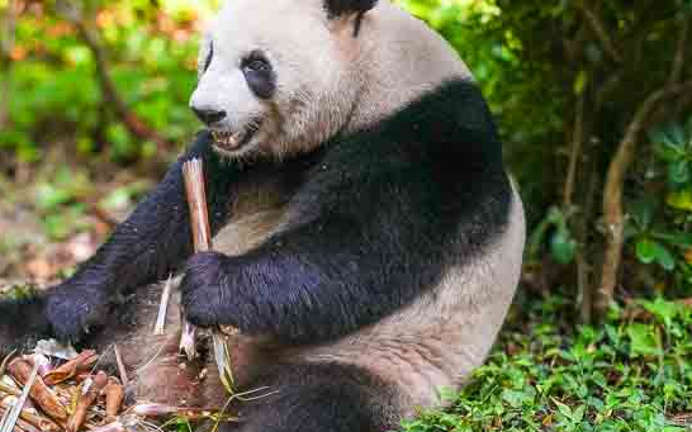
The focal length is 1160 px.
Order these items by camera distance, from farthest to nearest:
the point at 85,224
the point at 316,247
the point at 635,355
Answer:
the point at 85,224 → the point at 635,355 → the point at 316,247

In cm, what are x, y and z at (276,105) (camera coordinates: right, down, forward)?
(-24, -38, 398)

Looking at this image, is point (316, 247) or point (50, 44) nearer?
point (316, 247)

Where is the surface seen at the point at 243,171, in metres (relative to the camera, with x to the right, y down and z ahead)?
(-0.38, -0.17, 4.34)

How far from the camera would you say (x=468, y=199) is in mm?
4021

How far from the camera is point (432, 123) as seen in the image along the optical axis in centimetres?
402

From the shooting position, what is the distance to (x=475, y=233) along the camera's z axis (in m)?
4.07

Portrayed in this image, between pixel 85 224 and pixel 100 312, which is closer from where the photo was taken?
pixel 100 312

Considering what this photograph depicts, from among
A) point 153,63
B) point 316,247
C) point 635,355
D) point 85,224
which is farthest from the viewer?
point 153,63

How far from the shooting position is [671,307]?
4.69 meters

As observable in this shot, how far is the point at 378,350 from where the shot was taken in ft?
13.2

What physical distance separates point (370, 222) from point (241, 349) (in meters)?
0.69

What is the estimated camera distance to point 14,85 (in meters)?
8.62

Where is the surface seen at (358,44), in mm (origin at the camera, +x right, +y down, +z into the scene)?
(41, -603, 4114)

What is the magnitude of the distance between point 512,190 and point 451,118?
0.45m

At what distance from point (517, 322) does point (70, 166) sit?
12.5 ft

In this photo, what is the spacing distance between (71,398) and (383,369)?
1093 millimetres

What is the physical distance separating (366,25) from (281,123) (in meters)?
0.47

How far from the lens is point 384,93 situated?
406cm

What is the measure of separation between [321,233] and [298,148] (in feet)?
1.46

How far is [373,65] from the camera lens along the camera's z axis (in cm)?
410

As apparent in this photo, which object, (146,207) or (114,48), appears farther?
(114,48)

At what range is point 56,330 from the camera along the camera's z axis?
4258mm
